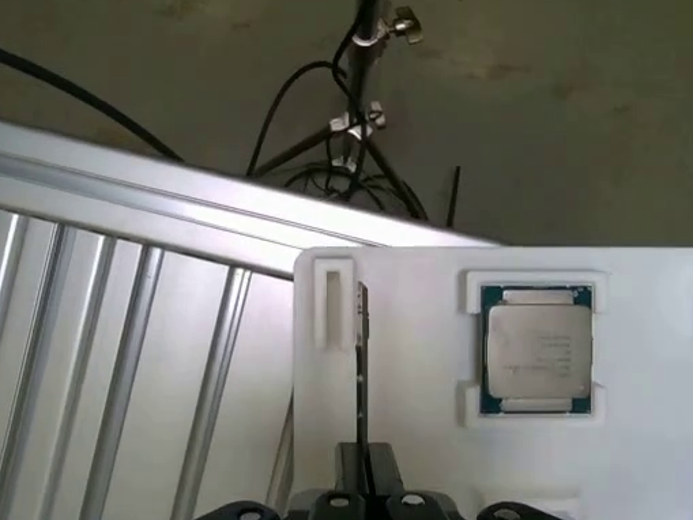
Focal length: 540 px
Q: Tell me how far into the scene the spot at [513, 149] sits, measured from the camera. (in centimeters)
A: 110.0 centimeters
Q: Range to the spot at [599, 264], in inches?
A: 9.1 inches
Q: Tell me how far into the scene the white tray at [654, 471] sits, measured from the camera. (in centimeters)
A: 23.1 centimeters
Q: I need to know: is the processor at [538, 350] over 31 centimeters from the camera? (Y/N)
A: N
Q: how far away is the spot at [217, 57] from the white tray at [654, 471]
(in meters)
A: 1.060 meters
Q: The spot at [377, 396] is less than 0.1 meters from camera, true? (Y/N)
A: N
